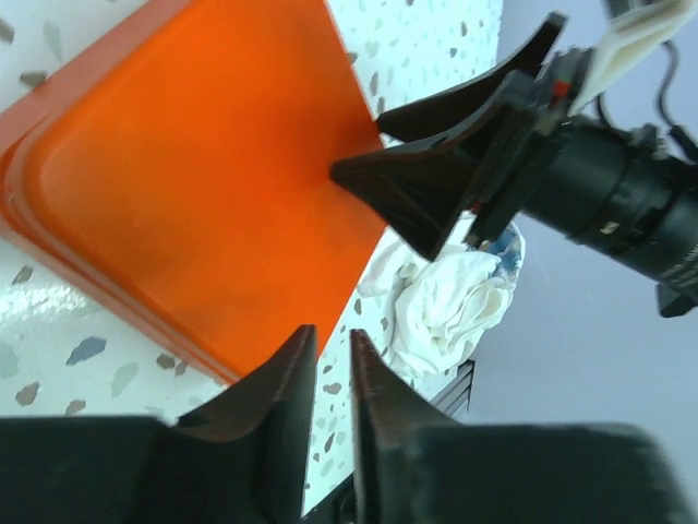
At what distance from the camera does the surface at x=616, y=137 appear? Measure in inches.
7.8 inches

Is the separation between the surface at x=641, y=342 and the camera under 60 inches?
Yes

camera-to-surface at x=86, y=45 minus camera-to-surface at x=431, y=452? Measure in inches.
6.3 inches

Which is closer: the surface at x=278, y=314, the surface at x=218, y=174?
The surface at x=218, y=174

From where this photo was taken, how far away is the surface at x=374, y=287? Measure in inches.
16.4 inches

